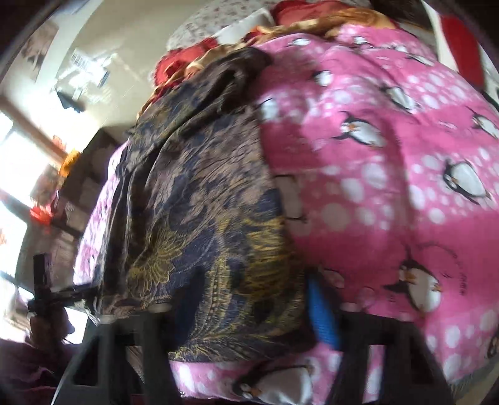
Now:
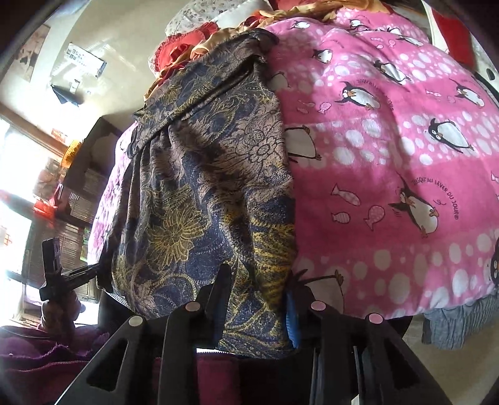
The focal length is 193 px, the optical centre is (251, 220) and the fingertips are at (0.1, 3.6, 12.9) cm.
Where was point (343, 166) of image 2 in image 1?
[334, 234]
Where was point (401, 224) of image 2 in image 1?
[395, 312]
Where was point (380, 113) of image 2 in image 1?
[386, 154]
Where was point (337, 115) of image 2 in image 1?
[332, 157]
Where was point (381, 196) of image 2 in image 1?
[377, 274]
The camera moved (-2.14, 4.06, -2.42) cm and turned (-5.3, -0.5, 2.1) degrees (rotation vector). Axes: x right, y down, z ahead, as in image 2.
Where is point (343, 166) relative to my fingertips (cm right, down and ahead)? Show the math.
In image 1: (334, 234)
Lens distortion: too large to triangulate
Depth by eye ~ 14.5 cm
Right of the camera ~ 7.8 cm
Down from the camera ~ -4.6 cm
From the fingertips = (right, down, depth) - fingertips = (7.8, -4.6, 14.5) - (0.1, 3.6, 12.9) = (7.7, -8.2, 1.6) cm
Is that point where the fingertips would close? no
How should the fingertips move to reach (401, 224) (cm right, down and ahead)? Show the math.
In image 1: (395, 312)
Lens distortion: too large to triangulate
Depth by eye ~ 11.1 cm
Right of the camera ~ 11.2 cm
Down from the camera ~ 0.3 cm
From the fingertips = (right, down, depth) - fingertips = (11.2, 0.3, 11.1) - (0.1, 3.6, 12.9) = (11.1, -3.3, -1.8) cm
Is that point where the fingertips would close? no
